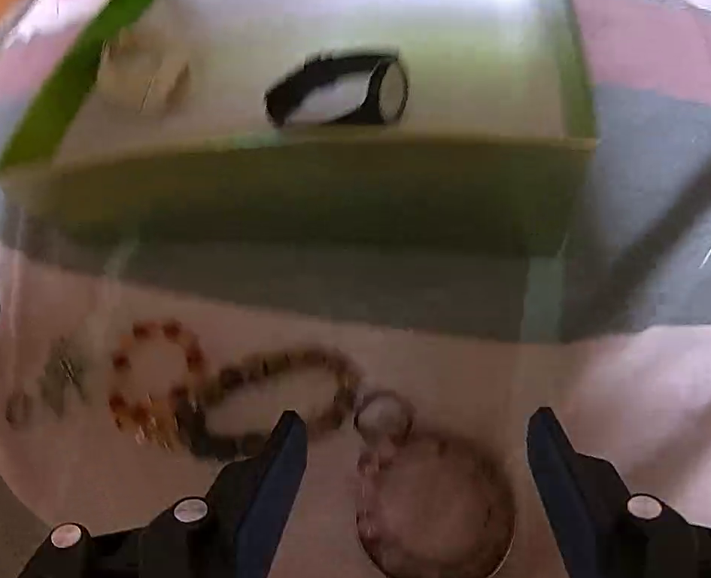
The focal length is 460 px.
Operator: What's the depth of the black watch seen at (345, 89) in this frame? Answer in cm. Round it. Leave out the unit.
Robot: 24
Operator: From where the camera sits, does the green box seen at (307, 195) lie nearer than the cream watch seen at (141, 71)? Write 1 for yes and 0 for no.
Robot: 1
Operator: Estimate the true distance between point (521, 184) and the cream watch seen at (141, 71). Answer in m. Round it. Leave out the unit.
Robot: 0.22
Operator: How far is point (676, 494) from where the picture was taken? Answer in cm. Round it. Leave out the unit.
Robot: 13
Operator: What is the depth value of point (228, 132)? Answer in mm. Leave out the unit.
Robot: 247
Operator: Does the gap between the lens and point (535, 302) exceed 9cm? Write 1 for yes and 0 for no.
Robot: 1
